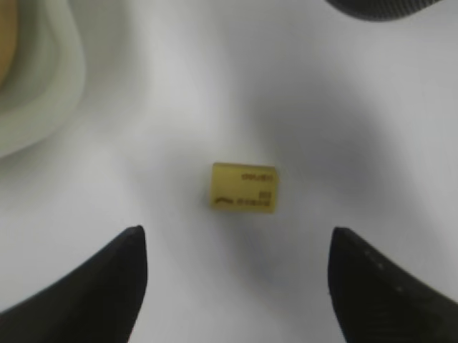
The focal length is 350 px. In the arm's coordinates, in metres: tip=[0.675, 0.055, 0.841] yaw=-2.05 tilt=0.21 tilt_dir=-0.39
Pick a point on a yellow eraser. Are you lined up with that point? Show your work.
Yellow eraser: at (242, 187)
Where the gripper would land: (236, 207)
Error right in the picture ≈ 0.003 m
Error up in the picture ≈ 0.009 m
Picture right, in the arm's axes = (cos(yaw), sin(yaw)) = (cos(-2.05), sin(-2.05)) = (-0.461, -0.887)
Picture up, in the arm's axes = (-sin(yaw), cos(yaw)) = (0.887, -0.461)
Move = error right · picture right + error up · picture up = 0.003 · (-0.461, -0.887) + 0.009 · (0.887, -0.461) = (0.007, -0.007) m
Goal = tip + move = (0.675, 0.055) + (0.007, -0.007) = (0.682, 0.048) m
Length of the move = √(0.007² + (-0.007)²) = 0.010 m
Lined up (within 0.02 m)? 0.010 < 0.02, so yes
